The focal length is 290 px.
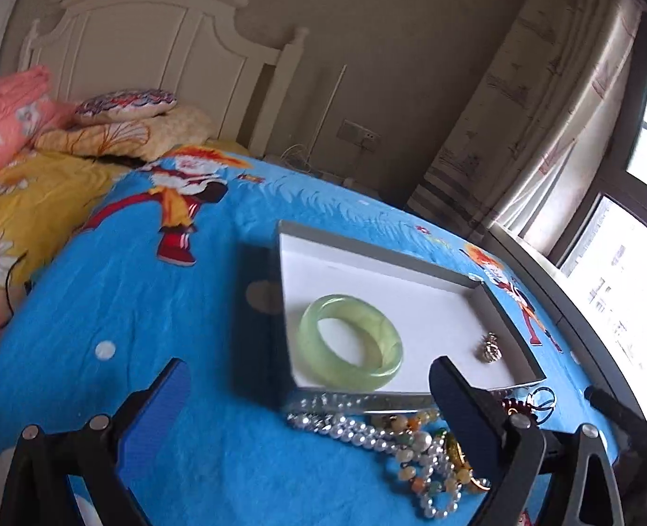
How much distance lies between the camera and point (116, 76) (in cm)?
80.7

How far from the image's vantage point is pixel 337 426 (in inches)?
5.73

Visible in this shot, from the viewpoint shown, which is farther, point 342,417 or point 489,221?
point 489,221

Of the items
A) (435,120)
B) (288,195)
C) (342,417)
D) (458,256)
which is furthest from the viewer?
(435,120)

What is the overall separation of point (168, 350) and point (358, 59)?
1.202 meters

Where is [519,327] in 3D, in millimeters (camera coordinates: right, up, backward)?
(318, -97, -382)

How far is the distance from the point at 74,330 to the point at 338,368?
0.542 feet

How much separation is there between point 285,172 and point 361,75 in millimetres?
815

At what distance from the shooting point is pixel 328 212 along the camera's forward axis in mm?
407

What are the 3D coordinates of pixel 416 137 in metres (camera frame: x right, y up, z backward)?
(0.410, 0.555, -1.148)

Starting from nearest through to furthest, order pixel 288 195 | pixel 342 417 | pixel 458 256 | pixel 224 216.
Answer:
pixel 342 417 → pixel 224 216 → pixel 288 195 → pixel 458 256

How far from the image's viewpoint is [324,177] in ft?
3.616

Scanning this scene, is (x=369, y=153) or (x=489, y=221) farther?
(x=369, y=153)

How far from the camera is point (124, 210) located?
230 millimetres

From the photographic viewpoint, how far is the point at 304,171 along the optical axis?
1.037 m

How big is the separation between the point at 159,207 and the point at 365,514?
1.003ft

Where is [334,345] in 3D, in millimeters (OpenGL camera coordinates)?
(8, -59, -202)

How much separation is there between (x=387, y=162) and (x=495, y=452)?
4.183 feet

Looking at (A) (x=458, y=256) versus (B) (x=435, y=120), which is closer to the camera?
(A) (x=458, y=256)

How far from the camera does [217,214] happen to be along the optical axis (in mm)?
287

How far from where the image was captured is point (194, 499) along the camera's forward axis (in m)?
0.088

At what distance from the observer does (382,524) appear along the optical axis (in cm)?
10.6

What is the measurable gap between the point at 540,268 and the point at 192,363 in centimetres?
77.2
